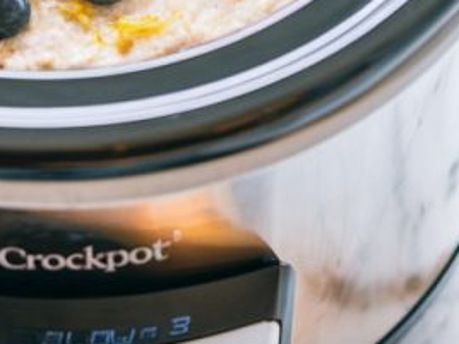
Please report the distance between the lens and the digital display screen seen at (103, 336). 77.2 centimetres.
